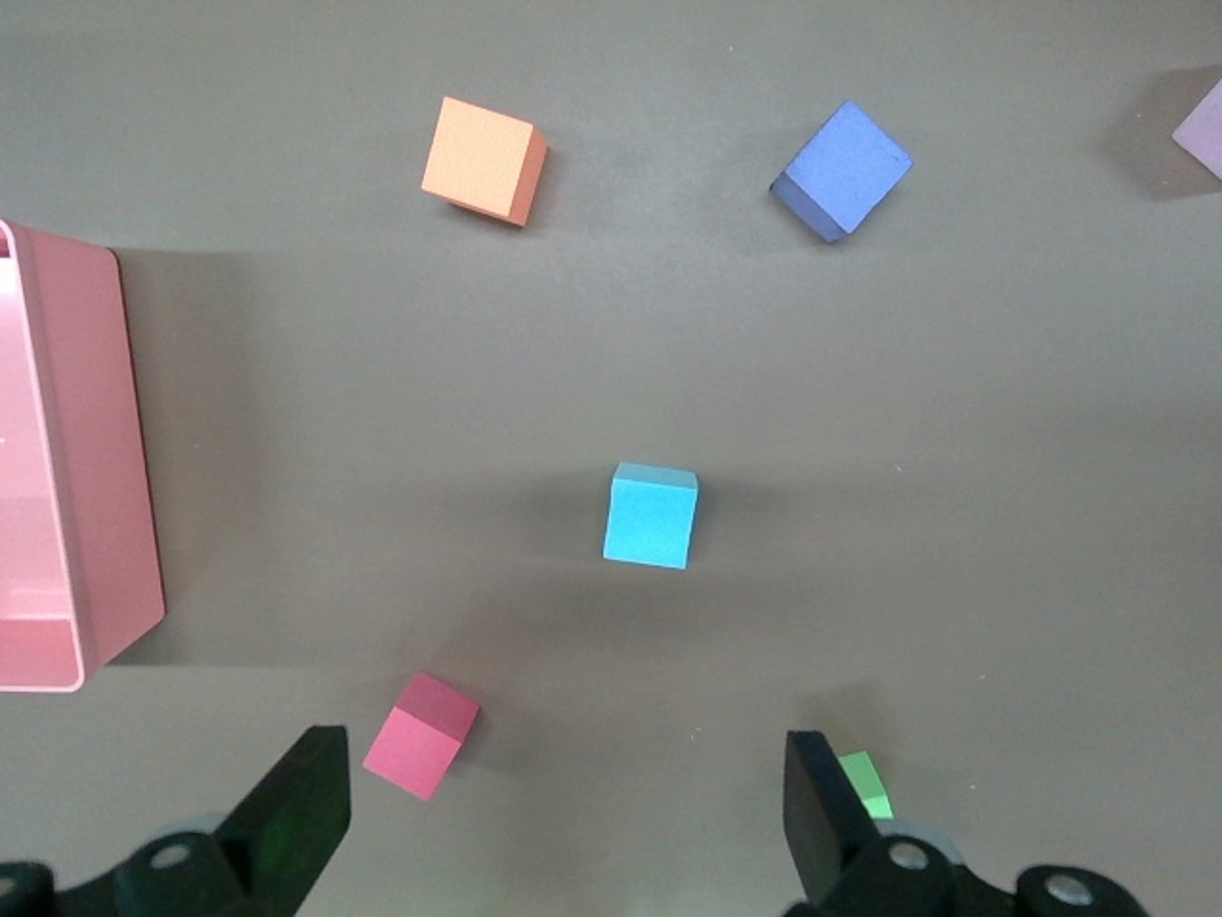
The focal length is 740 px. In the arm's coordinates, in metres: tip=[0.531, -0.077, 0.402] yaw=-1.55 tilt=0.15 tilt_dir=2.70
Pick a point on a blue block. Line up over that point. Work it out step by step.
Blue block: pixel (850, 163)
Spot straight below the gripper: (638, 430)
Gap right in the picture ≈ 0.138 m
Gap up in the picture ≈ 0.178 m
Picture right, in the arm's axes = (cos(yaw), sin(yaw)) = (cos(-1.55), sin(-1.55)) = (0.021, -1.000)
Picture up, in the arm's axes = (-sin(yaw), cos(yaw)) = (1.000, 0.021)
Move = gap right × picture right + gap up × picture up = 0.138 × (0.021, -1.000) + 0.178 × (1.000, 0.021) = (0.181, -0.134) m
New position = tip + move = (0.531, -0.077) + (0.181, -0.134) = (0.712, -0.211) m
Length of the move = √(0.181² + (-0.134)²) = 0.225 m
Lined up to begin with (within 0.02 m)? 0.225 ≥ 0.02, so no
